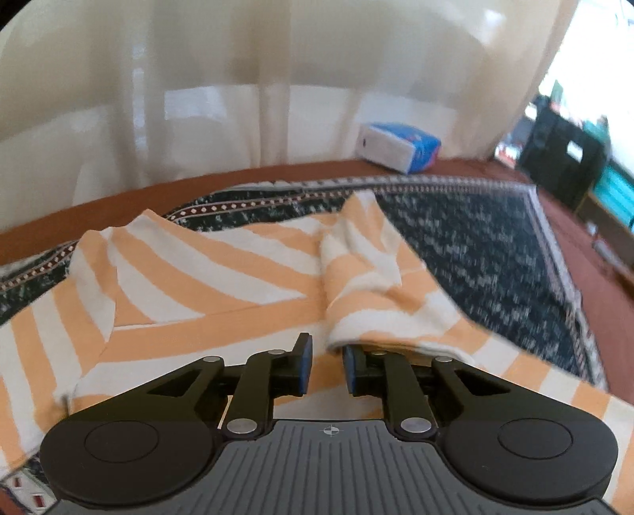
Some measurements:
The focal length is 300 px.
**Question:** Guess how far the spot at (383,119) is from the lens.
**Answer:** Approx. 0.464 meters

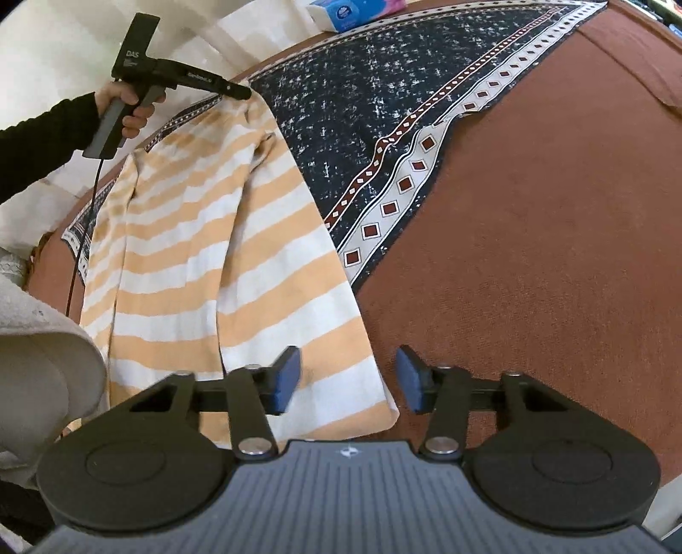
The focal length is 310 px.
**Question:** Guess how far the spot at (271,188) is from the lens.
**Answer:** Approx. 0.262 meters

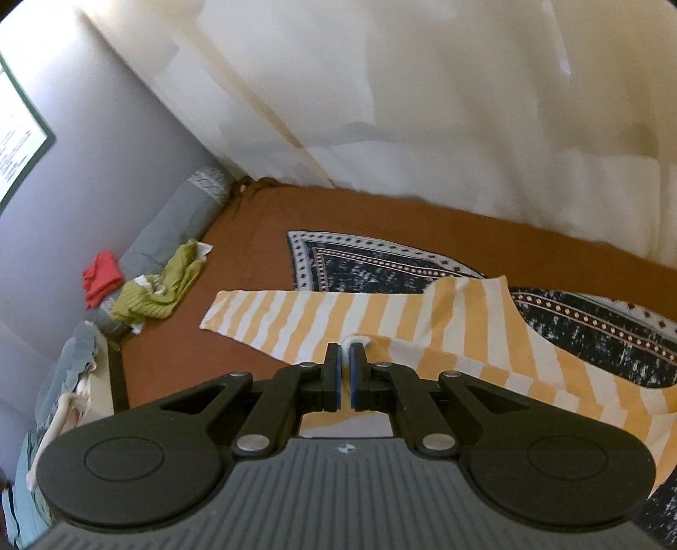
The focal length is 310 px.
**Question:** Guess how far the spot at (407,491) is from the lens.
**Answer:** Approx. 0.043 meters

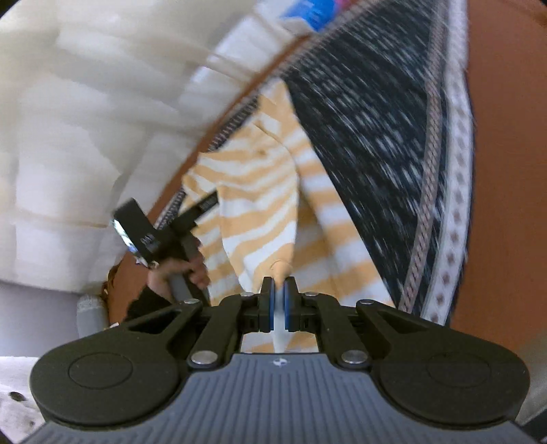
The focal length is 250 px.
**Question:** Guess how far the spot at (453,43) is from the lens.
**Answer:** Approx. 0.217 meters

